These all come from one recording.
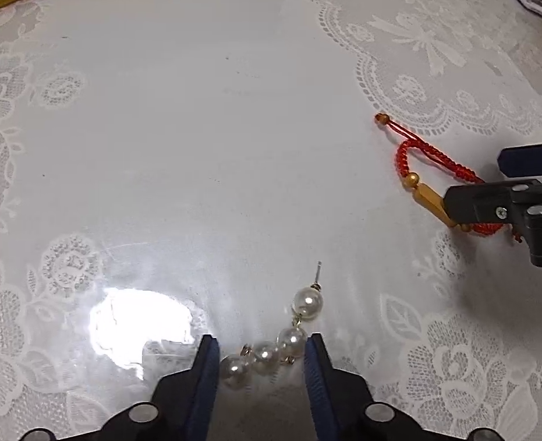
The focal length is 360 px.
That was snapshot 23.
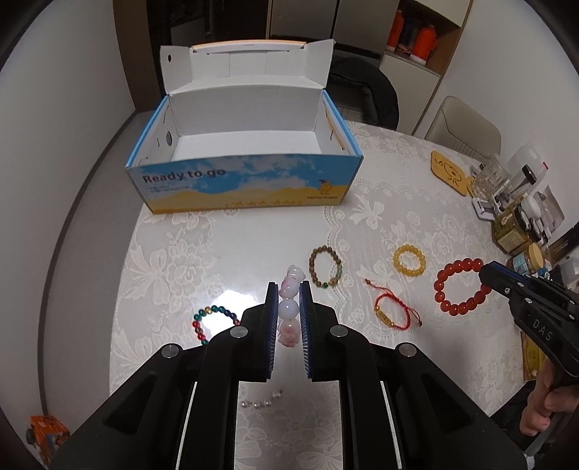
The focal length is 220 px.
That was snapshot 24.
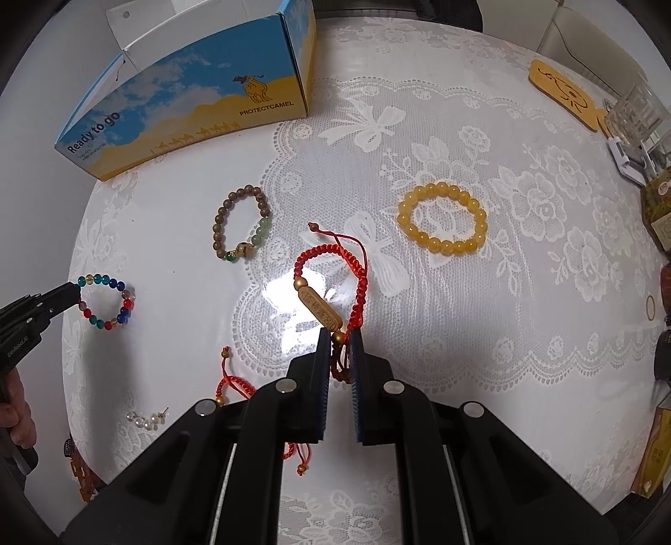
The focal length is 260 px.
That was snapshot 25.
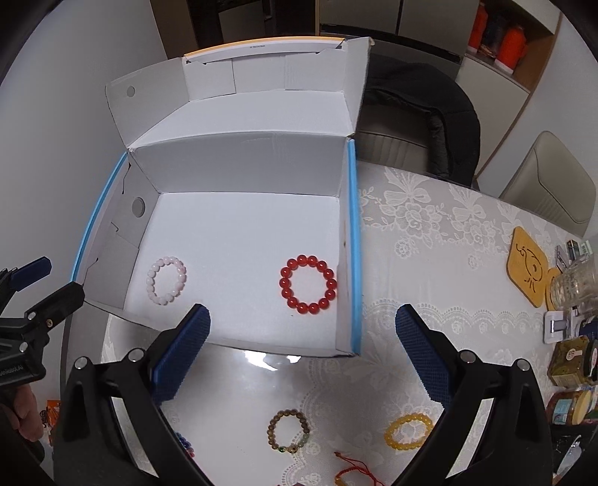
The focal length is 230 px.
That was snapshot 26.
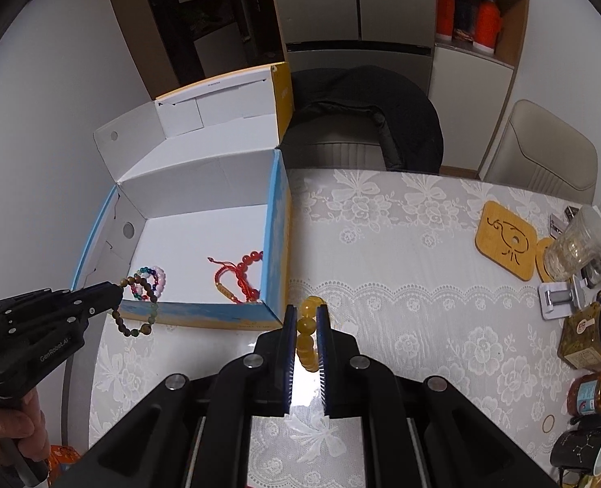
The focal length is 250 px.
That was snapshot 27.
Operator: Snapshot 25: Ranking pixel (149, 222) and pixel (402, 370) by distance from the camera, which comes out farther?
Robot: pixel (149, 222)
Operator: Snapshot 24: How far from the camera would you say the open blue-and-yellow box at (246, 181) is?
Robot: 12.1 inches
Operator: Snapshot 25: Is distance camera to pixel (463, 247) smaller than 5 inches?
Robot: no
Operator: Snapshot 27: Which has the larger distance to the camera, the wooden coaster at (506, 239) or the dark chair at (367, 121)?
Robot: the dark chair
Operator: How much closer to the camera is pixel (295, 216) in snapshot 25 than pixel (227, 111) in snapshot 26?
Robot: 4.4 inches
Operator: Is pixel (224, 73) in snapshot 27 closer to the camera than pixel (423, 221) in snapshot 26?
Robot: no
